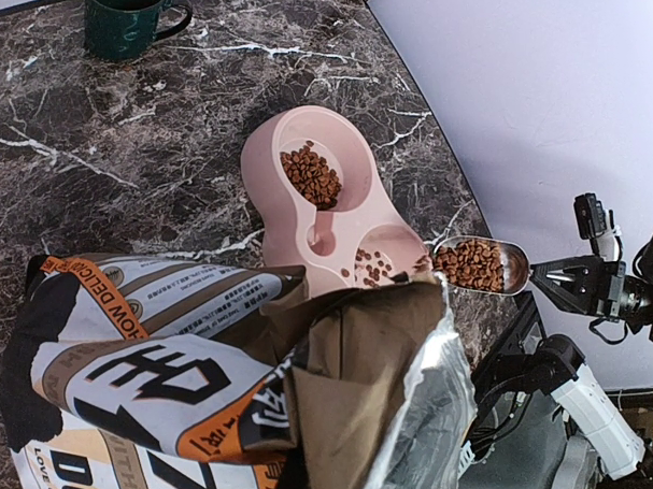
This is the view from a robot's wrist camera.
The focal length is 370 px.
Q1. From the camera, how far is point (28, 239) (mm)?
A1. 255 millimeters.

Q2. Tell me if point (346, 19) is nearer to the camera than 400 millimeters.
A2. No.

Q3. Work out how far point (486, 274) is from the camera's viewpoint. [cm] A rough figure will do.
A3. 38 centimeters.

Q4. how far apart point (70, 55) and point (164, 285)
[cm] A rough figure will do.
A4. 33 centimeters.

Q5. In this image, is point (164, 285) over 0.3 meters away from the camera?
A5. No.

